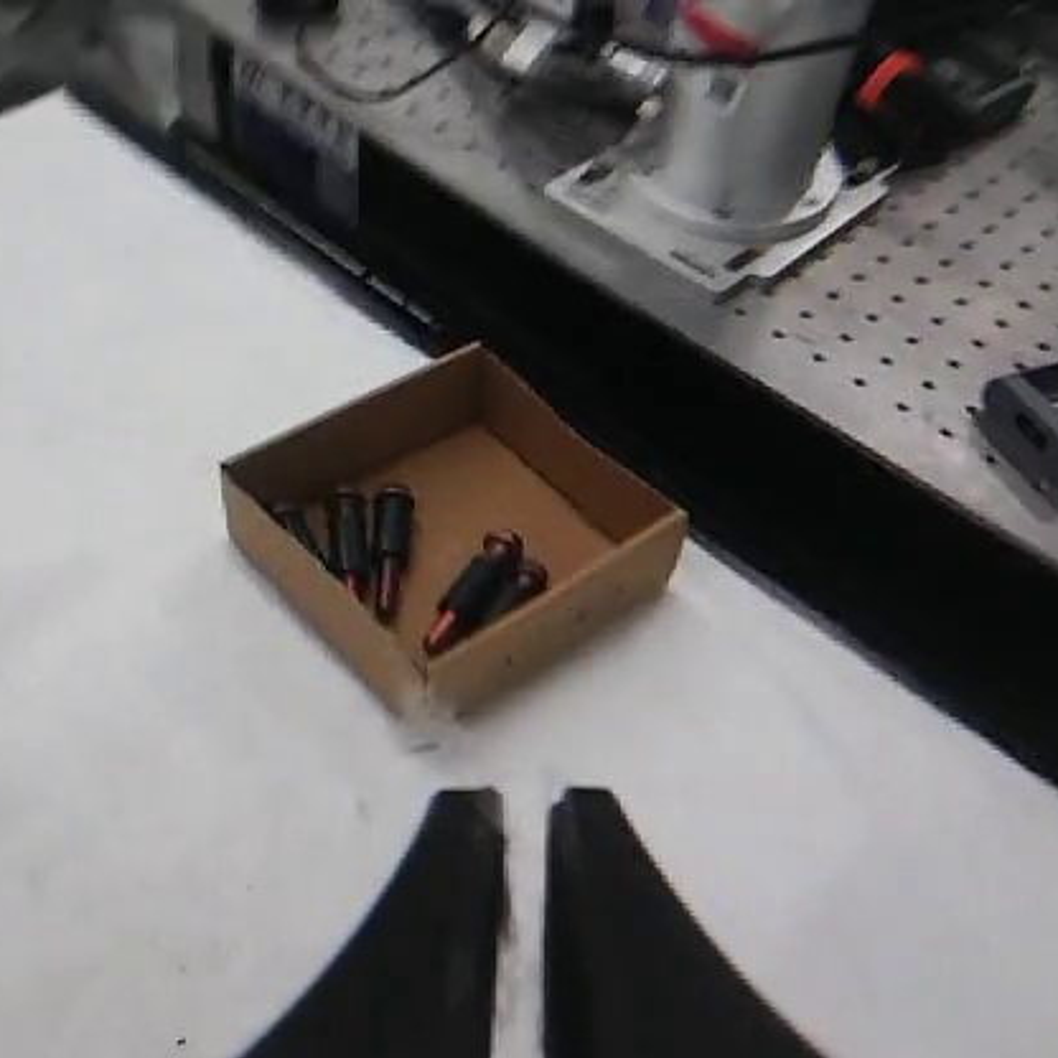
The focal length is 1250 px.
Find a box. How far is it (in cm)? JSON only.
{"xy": [487, 456], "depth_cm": 62.3}
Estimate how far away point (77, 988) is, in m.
0.44
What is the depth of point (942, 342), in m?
0.63
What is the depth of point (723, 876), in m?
0.49
